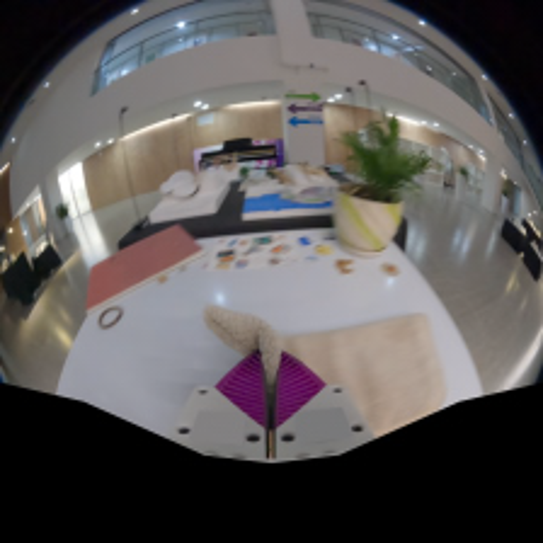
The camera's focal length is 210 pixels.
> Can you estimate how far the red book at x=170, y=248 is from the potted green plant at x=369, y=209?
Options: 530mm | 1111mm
530mm
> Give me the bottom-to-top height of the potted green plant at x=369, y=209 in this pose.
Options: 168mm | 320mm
320mm
